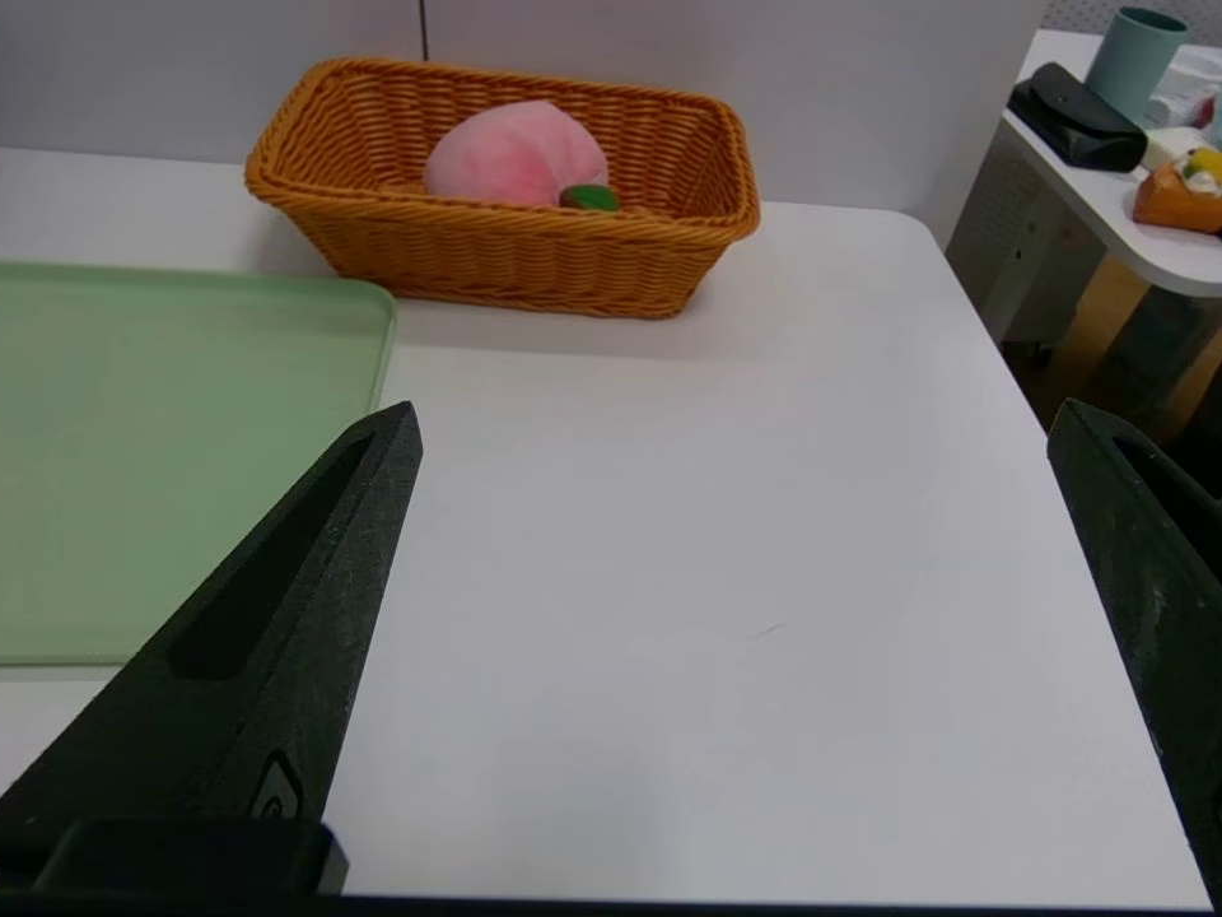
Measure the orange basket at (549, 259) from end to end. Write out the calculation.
Physical size ~ 28.9 cm
Edges: (247, 162), (759, 215)
Size in the image = sqrt((759 - 247)**2 + (215 - 162)**2) = 515 px
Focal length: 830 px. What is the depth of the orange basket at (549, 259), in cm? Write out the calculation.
Distance = focal length * physical size / size in the image = 830 * 28.9 / 515 = 46.6 cm
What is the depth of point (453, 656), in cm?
35.5
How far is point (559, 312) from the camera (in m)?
0.536
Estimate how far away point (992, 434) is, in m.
0.505
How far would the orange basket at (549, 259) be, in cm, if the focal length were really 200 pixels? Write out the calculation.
Distance = focal length * physical size / size in the image = 200 * 28.9 / 515 = 11.2 cm
